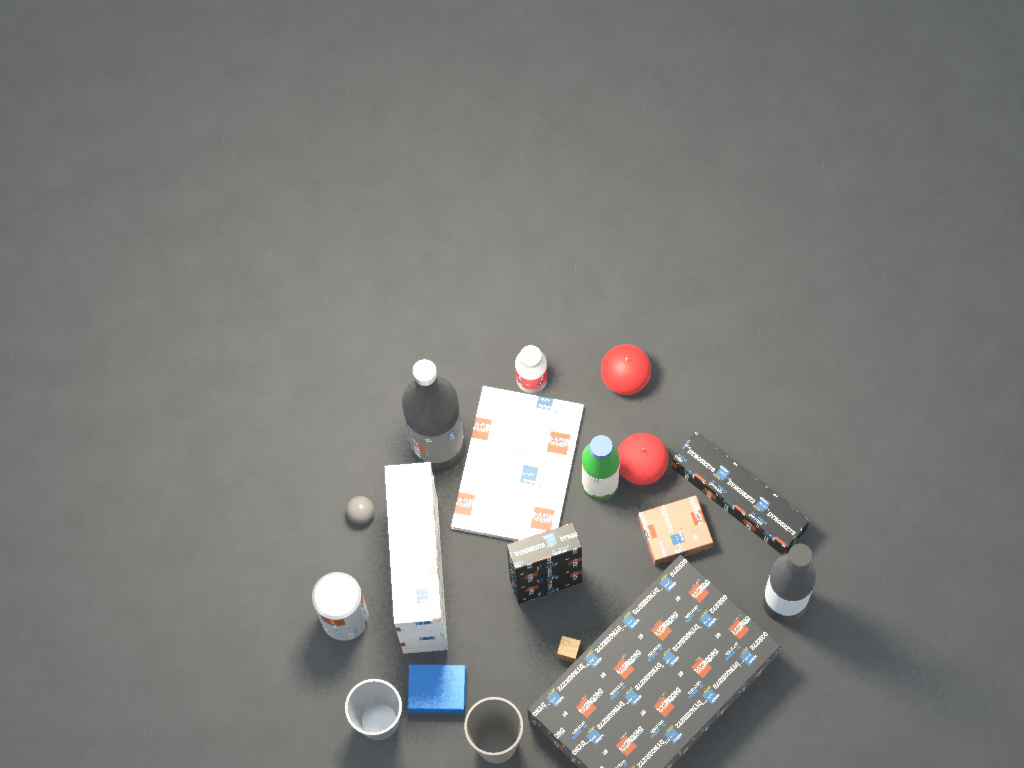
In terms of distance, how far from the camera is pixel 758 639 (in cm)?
292.4

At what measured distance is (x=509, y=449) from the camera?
308.0cm

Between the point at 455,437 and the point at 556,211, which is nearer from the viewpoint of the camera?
the point at 455,437

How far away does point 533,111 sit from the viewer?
328.7cm

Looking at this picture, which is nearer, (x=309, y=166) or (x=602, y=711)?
(x=602, y=711)

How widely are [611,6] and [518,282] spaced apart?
19.13 inches

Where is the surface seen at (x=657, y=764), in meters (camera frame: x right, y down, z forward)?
(0.193, 0.504, 2.867)

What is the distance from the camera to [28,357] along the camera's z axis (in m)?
3.165

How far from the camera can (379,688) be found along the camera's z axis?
2911mm

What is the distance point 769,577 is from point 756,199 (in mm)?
625

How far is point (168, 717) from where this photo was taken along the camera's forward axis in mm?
2968

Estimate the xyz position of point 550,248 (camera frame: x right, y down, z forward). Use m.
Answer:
(0.057, -0.201, 3.204)

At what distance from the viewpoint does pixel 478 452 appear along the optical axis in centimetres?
307.9

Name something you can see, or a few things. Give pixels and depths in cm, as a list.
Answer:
- bottle (531, 369): 305.3 cm

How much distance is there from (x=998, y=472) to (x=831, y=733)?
0.450m

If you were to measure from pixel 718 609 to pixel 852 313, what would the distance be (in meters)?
0.509

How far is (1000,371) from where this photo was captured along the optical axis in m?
3.115
